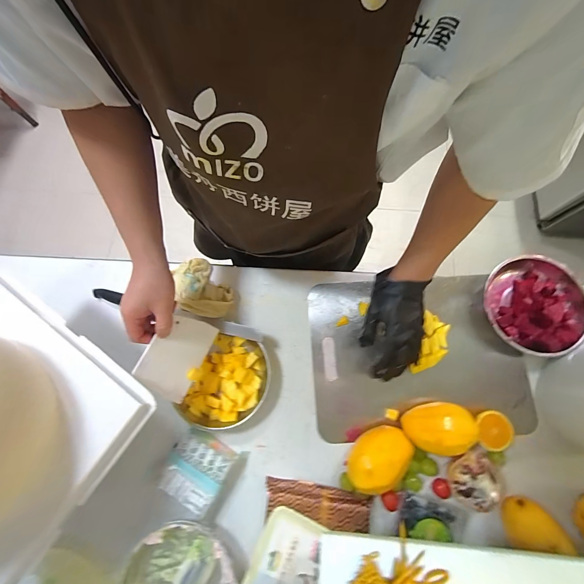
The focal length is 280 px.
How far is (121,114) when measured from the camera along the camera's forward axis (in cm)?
36.7

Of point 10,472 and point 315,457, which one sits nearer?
point 10,472

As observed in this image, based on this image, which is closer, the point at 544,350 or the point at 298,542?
the point at 298,542

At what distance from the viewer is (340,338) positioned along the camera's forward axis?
0.550 m

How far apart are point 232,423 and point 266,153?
0.443 meters

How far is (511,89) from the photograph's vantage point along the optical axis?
174 millimetres

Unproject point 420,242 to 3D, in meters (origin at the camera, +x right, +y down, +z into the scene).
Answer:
(0.198, -0.076, 0.432)

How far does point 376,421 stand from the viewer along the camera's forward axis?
0.505 metres

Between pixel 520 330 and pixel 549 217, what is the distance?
3.953 feet

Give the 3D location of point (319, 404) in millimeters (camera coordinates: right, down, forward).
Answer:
(50, 210, 524)

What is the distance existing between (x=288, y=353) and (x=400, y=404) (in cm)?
22.4

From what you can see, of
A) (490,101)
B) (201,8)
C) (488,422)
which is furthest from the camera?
(488,422)

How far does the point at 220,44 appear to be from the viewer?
182mm

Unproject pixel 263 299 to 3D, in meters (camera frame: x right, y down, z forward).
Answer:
(-0.058, 0.016, 0.570)

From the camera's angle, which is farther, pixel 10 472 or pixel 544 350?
pixel 544 350

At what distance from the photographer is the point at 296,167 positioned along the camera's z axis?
0.889 feet

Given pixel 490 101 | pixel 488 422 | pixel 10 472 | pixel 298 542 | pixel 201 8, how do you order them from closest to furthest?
pixel 201 8
pixel 490 101
pixel 10 472
pixel 298 542
pixel 488 422

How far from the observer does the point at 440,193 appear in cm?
39.7

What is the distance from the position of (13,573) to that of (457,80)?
0.664 m

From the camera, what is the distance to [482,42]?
0.497ft

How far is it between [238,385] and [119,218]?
13.03 inches

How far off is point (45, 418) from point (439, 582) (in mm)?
524

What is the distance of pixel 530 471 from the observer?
1.732 feet
